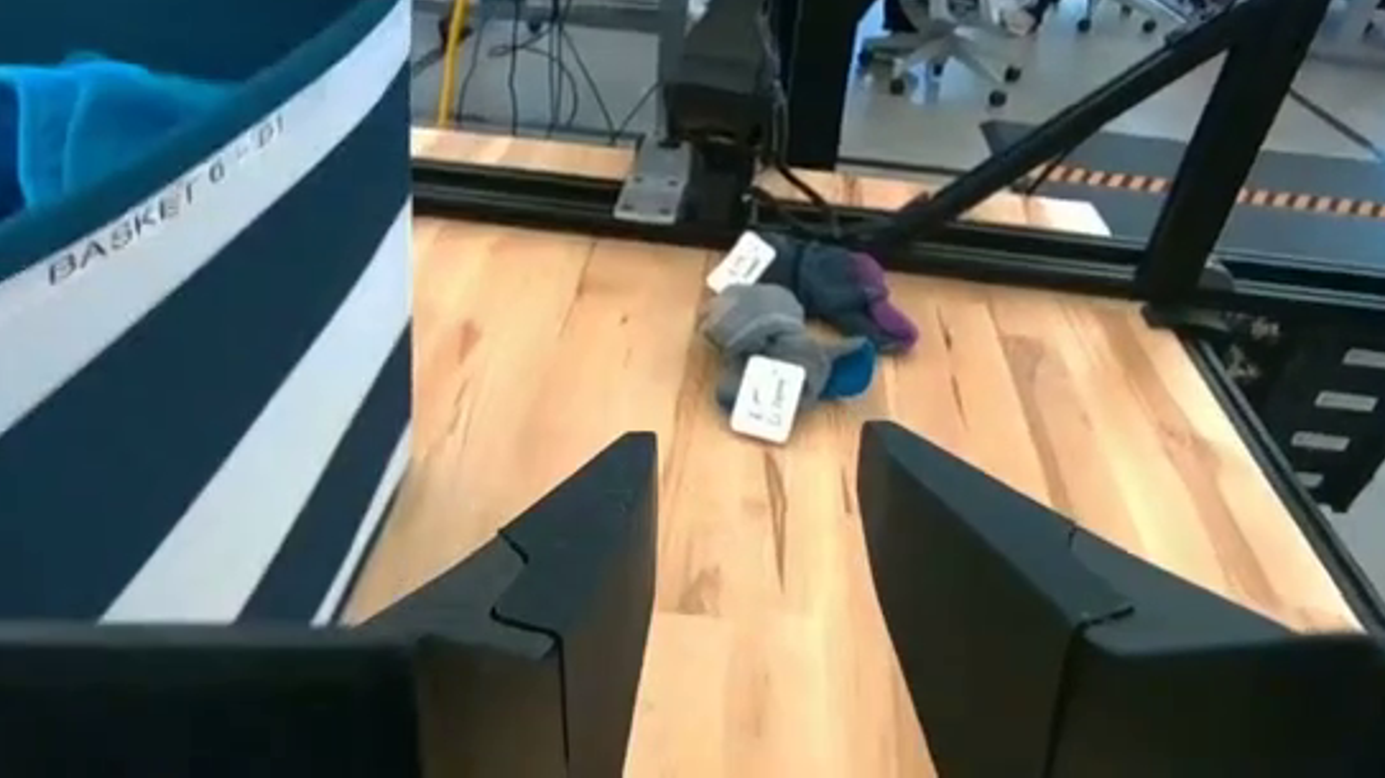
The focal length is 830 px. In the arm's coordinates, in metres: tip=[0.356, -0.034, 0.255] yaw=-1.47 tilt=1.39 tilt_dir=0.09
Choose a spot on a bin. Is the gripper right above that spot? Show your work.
Bin: pixel (136, 366)
Going straight down, the gripper lands: below the image
Gap right in the image ≈ -0.133 m
Gap up in the image ≈ 0.071 m
Image right, in the arm's axes = (cos(yaw), sin(yaw)) = (cos(-1.47), sin(-1.47)) = (0.101, -0.995)
Image up, in the arm's axes = (-sin(yaw), cos(yaw)) = (0.995, 0.101)
Move = gap right * image right + gap up * image up = -0.133 * (0.101, -0.995) + 0.071 * (0.995, 0.101) = (0.057, 0.140) m
Target = tip + move = (0.356, -0.034) + (0.057, 0.140) = (0.413, 0.106) m
Length of the move = sqrt(0.057^2 + 0.140^2) = 0.151 m
Lined up (within 0.02 m)? 0.151 >= 0.02, so no
